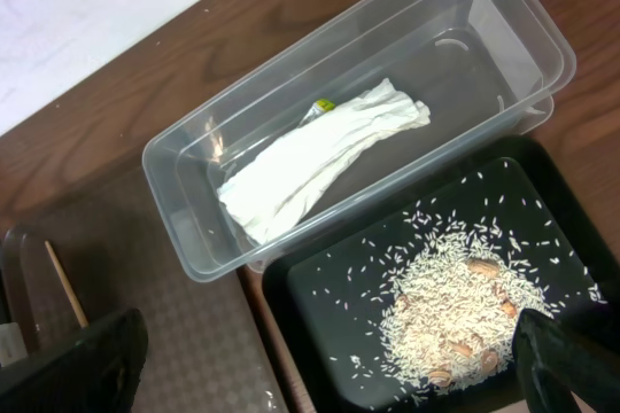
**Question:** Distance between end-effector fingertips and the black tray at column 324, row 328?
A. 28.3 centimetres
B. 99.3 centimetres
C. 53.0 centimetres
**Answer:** A

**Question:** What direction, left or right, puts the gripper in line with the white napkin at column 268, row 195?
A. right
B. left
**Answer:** B

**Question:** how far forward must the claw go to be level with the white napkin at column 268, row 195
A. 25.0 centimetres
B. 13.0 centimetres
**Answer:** A

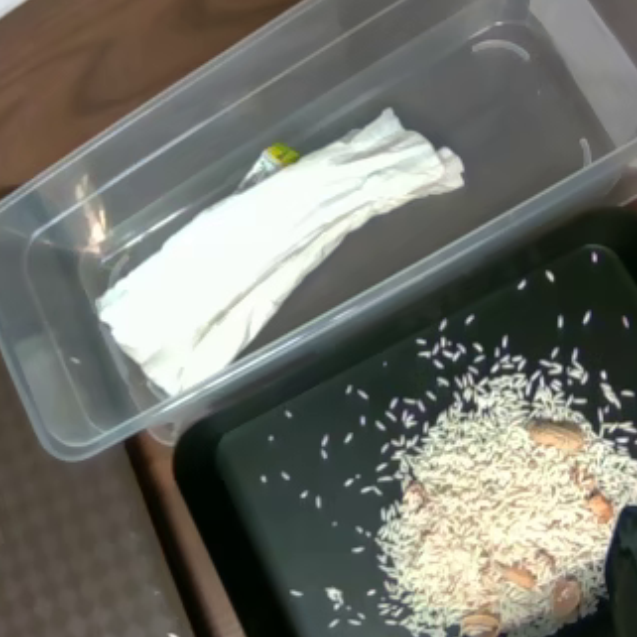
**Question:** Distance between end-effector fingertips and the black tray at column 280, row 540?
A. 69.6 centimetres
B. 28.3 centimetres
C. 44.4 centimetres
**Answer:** B

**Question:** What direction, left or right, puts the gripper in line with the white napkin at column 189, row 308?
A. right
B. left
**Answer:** B

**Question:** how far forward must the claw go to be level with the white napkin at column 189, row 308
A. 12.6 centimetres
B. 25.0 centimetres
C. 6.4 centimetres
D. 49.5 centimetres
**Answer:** B

